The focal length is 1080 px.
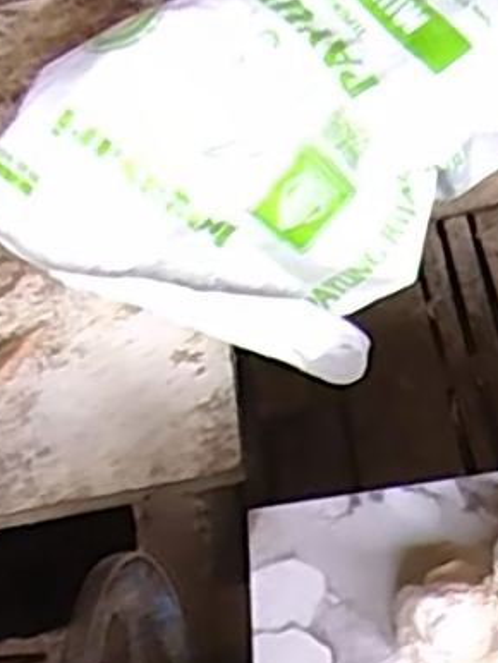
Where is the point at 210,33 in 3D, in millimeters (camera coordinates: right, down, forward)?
(-33, -274, 1042)

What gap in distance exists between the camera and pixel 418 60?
101.2 centimetres

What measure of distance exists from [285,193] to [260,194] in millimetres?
25

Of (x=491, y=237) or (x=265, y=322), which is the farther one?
(x=491, y=237)

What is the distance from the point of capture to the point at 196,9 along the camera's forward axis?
3.415ft

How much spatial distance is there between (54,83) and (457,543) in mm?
610

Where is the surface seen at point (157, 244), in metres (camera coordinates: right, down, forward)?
(-0.085, -0.081, 1.056)

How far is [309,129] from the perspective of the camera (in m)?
1.02

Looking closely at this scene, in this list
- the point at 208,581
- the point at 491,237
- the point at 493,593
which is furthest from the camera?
the point at 491,237

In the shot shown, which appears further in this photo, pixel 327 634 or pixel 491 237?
pixel 491 237

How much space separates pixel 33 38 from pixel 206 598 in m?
0.79

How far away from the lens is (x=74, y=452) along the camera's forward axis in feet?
3.31

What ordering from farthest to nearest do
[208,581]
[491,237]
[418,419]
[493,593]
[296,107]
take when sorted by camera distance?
[491,237] → [418,419] → [296,107] → [208,581] → [493,593]

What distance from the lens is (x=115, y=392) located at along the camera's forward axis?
3.391ft

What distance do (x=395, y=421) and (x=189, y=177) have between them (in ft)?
1.13

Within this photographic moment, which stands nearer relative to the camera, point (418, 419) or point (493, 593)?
point (493, 593)

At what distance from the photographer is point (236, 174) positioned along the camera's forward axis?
41.70 inches

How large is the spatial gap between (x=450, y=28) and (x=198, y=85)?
24.3 cm

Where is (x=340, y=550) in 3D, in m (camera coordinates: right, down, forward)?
(0.058, 0.138, 0.675)

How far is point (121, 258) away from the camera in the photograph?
3.476 ft

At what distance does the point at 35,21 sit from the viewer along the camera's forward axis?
4.598 ft

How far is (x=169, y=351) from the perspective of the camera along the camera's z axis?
1055 millimetres

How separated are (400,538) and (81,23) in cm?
93.3
